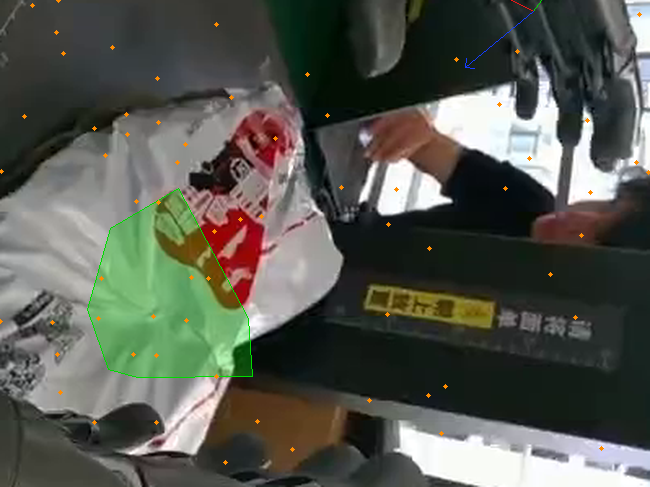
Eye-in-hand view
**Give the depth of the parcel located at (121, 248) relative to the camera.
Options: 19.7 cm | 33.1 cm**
33.1 cm

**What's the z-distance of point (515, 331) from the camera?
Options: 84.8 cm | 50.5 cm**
50.5 cm

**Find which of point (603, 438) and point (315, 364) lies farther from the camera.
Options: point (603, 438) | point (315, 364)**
point (315, 364)

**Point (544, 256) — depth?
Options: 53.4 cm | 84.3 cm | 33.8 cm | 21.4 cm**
53.4 cm

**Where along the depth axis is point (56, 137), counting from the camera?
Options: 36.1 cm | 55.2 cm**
36.1 cm

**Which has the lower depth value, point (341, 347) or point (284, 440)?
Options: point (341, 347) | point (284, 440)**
point (341, 347)

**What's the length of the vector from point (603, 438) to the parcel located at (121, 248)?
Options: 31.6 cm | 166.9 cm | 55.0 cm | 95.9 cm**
31.6 cm

